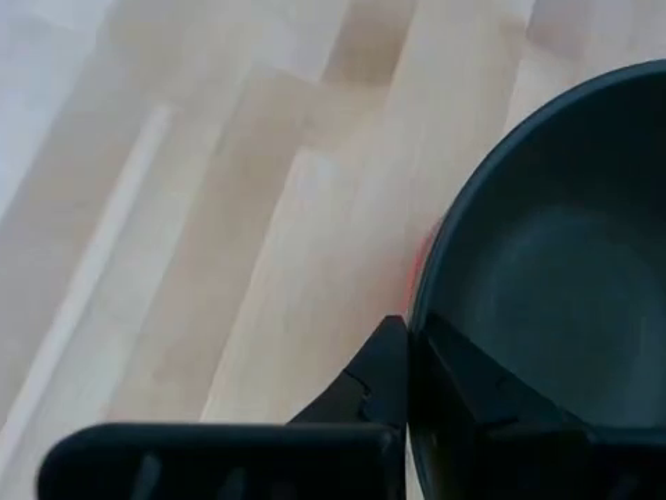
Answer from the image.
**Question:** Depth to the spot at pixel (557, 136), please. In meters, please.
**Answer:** About 0.115 m.

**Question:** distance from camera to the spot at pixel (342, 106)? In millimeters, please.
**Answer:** About 330 mm.

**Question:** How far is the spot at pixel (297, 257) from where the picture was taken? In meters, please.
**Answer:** About 0.302 m.

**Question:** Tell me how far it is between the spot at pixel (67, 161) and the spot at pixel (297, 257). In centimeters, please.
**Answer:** About 15.3 cm.

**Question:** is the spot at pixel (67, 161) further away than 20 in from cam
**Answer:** No.

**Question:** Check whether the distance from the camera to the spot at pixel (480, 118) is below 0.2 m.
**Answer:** No.

